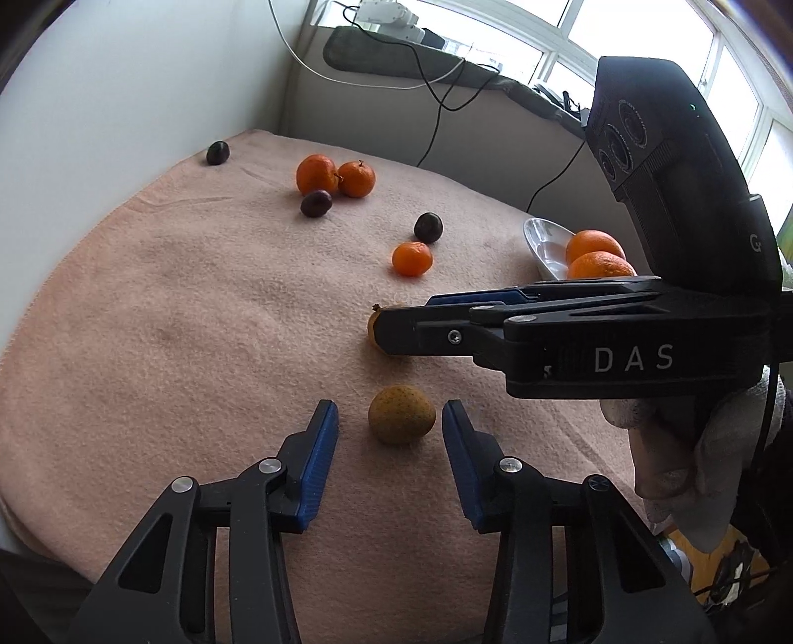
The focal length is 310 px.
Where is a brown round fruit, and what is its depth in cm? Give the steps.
Location: (400, 412)
Opposite edges: (368, 414), (435, 414)
Size in the image = 435 - 368 = 67 px
Physical size: about 2.7 cm
Distance = focal length * physical size / size in the image = 310 * 2.7 / 67 = 12.5 cm
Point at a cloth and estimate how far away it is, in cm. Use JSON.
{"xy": [191, 334], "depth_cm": 12.4}
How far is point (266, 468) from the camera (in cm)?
7.6
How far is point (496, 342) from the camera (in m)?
0.079
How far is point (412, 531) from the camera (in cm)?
10.0
